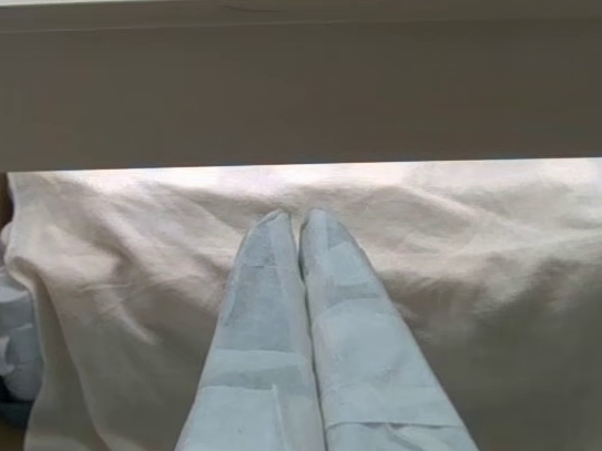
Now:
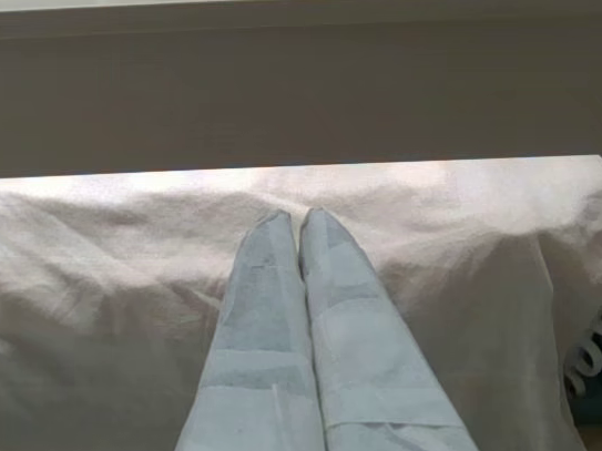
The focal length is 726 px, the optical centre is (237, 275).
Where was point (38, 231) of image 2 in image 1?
[186, 221]
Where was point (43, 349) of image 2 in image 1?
[190, 340]
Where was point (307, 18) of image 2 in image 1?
[592, 7]
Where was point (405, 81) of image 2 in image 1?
out of view
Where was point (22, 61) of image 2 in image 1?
[290, 46]
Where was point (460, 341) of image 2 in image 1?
out of view
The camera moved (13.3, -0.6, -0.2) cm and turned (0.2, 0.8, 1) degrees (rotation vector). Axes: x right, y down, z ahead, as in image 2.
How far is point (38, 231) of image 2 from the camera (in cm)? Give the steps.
Same point in image 1: (186, 221)
Lens distortion: small
Without the rotation = (186, 221) rotated by (-0.2, -0.8, -1) degrees = (175, 224)
Disparity in x = 175 - 38 = 137 px
Pixels from centre = 175 - 237 = -62 px
Depth = (focal length · move right - pixels from centre · move ahead) / disparity = (726 · 13.3 - (-62) · (-0.2)) / 137 = (9655.8 - 12.4) / 137 = 9643.4 / 137 = 70.4 cm
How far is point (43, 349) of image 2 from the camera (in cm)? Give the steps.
Same point in image 1: (190, 340)
Lens distortion: small
Without the rotation = (190, 340) rotated by (-0.2, -0.8, -1) degrees = (181, 344)
Disparity in x = 181 - 43 = 138 px
Pixels from centre = 181 - 237 = -56 px
Depth = (focal length · move right - pixels from centre · move ahead) / disparity = (726 · 13.3 - (-56) · (-0.2)) / 138 = (9655.8 - 11.2) / 138 = 9644.6 / 138 = 69.9 cm
